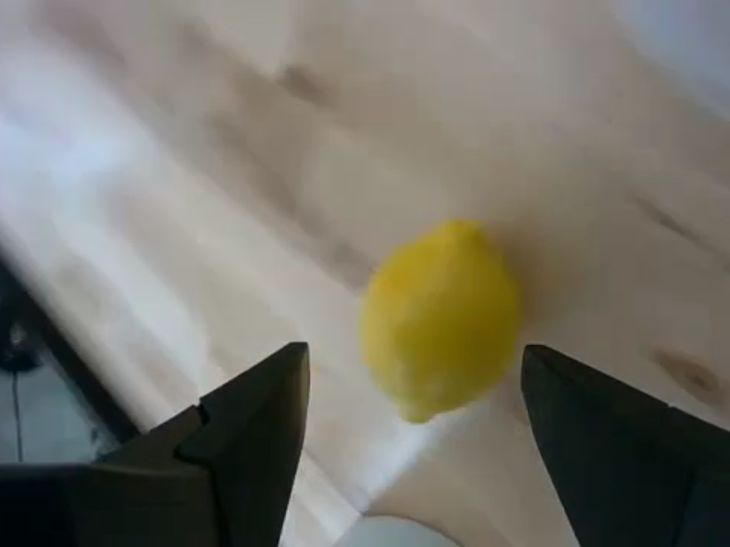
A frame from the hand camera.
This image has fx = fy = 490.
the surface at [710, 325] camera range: 0.137 m
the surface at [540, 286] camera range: 0.166 m
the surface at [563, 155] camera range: 0.150 m
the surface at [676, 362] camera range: 0.146 m
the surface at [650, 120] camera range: 0.133 m
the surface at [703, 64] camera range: 0.122 m
